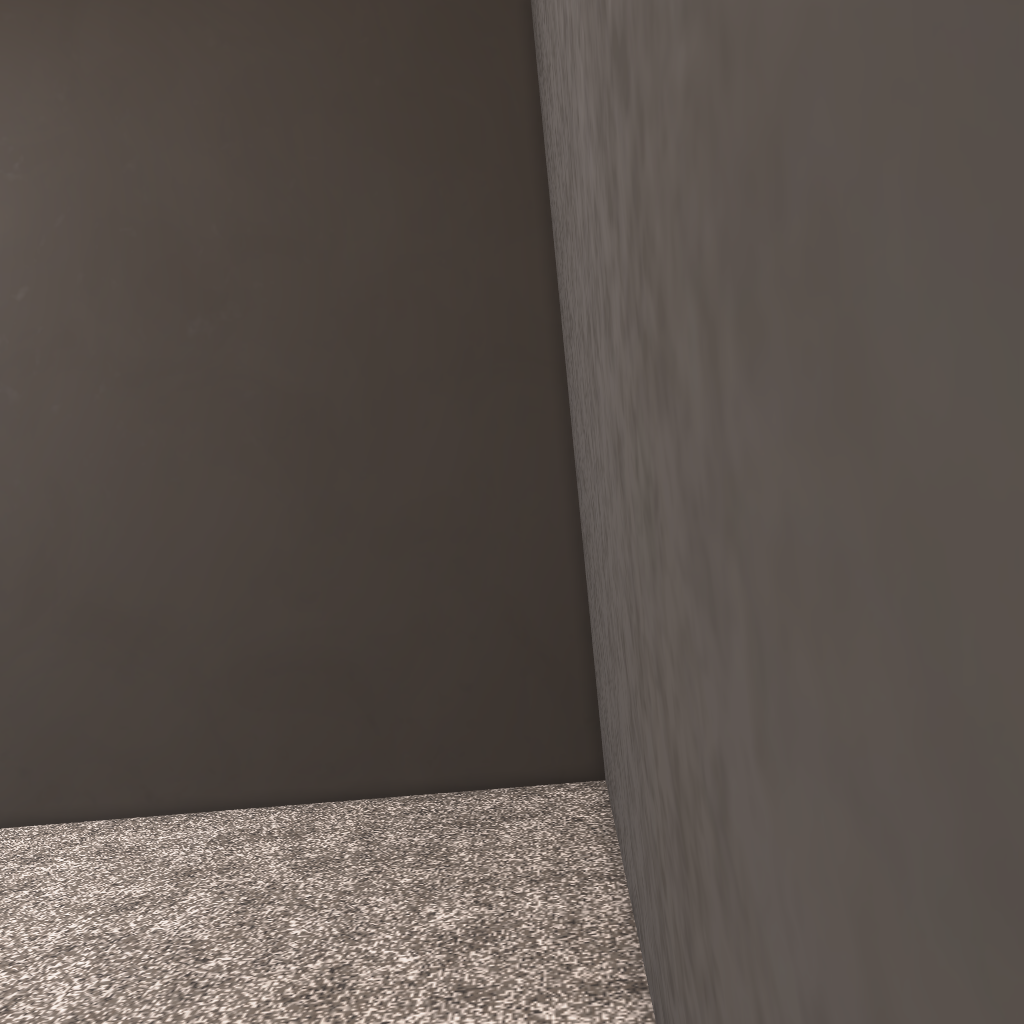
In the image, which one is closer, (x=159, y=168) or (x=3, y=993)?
(x=3, y=993)

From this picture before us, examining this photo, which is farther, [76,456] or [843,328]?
[76,456]

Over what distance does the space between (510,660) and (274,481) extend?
0.730m

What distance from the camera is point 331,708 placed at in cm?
207.3

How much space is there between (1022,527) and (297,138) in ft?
7.473

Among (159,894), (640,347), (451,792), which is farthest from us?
(451,792)

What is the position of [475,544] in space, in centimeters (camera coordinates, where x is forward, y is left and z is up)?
(206.4, 8.9, -7.9)

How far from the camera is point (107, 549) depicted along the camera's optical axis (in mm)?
2109

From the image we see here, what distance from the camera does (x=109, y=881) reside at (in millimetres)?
1676

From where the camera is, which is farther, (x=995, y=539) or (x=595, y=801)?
(x=595, y=801)

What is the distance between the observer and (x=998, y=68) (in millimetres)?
117

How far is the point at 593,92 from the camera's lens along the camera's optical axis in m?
0.702

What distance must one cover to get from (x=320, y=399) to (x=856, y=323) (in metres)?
2.004

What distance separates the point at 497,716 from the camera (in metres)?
2.053

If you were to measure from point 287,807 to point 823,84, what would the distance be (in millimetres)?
2133

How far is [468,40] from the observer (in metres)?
2.093

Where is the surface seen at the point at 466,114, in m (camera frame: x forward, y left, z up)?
(2.089, 0.112, 0.981)

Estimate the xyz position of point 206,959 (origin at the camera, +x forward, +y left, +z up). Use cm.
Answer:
(130.8, 47.2, -69.2)

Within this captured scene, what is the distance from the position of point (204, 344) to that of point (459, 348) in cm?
63.9

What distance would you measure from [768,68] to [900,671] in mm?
157

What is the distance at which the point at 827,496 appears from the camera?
206mm

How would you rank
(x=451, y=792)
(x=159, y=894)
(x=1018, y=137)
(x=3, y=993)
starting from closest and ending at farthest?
(x=1018, y=137)
(x=3, y=993)
(x=159, y=894)
(x=451, y=792)

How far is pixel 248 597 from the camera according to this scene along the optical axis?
82.25 inches
